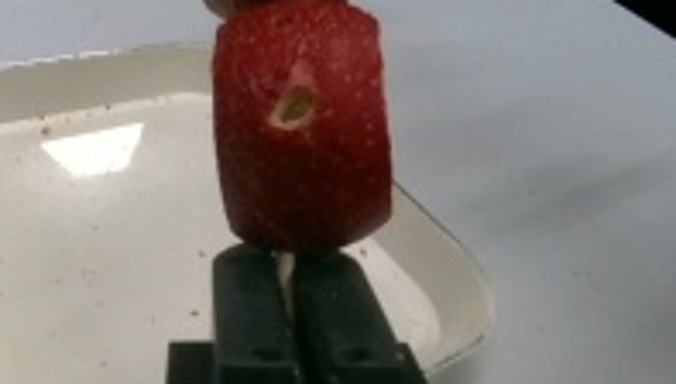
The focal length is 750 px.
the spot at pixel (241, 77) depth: 8.8 centimetres
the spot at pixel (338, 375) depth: 7.5 centimetres
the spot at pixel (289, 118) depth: 8.7 centimetres
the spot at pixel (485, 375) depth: 22.6 centimetres
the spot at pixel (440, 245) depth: 23.8 centimetres
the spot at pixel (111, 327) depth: 18.4 centimetres
